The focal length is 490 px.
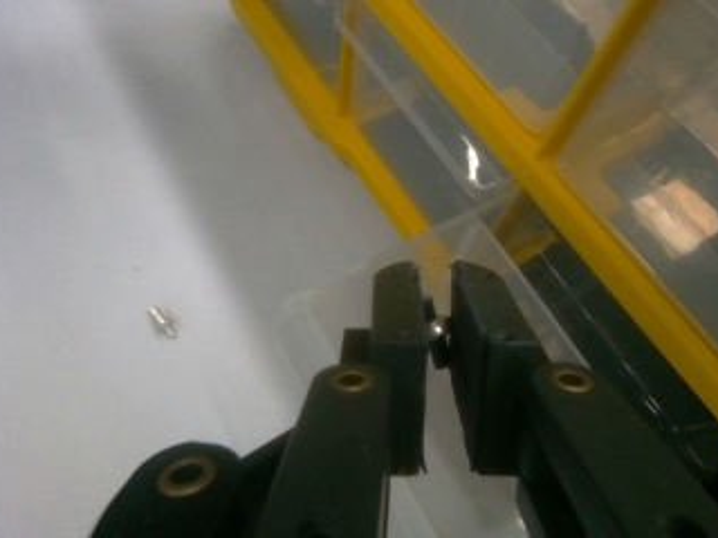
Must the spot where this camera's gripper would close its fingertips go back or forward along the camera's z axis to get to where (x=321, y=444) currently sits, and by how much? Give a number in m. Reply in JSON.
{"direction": "back", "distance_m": 0.054}

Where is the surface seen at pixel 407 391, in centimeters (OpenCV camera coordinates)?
(0.8, 1.9, 7.6)

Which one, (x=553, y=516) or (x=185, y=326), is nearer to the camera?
(x=553, y=516)

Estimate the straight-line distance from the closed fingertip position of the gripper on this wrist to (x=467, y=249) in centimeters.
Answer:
6.9

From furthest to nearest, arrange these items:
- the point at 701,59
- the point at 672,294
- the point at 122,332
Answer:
the point at 122,332
the point at 672,294
the point at 701,59

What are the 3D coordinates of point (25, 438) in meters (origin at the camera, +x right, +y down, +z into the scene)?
(-0.144, 0.074, 0.219)

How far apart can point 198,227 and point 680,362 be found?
23.2cm

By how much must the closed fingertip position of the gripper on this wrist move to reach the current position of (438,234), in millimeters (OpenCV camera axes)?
(12, -19, 56)

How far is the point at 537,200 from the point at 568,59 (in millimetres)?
46

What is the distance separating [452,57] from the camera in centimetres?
18.0

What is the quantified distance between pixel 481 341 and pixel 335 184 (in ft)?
0.751

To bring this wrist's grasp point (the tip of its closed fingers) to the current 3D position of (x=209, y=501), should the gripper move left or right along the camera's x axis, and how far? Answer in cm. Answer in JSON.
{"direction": "left", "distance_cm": 3.2}

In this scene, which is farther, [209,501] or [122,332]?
[122,332]

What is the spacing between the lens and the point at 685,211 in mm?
131

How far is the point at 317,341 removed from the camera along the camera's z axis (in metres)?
0.141

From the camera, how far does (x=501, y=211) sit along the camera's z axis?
177 mm

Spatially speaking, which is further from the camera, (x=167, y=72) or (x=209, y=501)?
(x=167, y=72)

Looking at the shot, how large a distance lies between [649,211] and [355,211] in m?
0.172

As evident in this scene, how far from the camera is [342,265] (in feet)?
0.886

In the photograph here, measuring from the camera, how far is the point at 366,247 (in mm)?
277

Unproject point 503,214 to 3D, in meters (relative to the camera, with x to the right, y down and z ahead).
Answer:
(0.054, -0.021, 0.180)

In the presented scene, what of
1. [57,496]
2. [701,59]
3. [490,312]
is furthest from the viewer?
[57,496]

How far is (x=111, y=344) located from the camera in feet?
0.788

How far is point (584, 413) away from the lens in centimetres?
6.0

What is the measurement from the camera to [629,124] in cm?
13.5

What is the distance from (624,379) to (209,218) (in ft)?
0.771

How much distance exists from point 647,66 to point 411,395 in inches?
4.41
